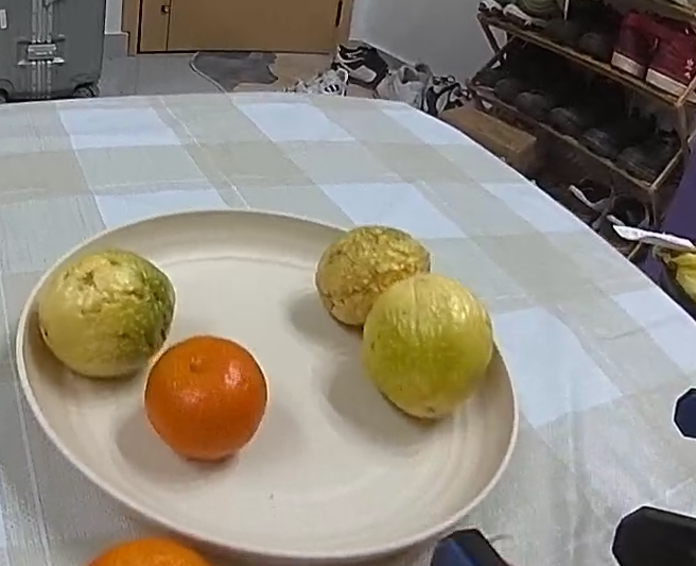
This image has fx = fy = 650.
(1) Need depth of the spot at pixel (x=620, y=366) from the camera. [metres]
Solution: about 0.348 metres
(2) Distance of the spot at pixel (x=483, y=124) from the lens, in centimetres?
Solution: about 163.1 centimetres
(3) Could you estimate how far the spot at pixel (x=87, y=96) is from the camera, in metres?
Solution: about 1.587 metres
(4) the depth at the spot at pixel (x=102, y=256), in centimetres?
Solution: about 22.1 centimetres
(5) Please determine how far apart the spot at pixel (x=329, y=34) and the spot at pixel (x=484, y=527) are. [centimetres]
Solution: about 251.4 centimetres
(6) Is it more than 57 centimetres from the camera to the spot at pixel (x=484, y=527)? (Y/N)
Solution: N
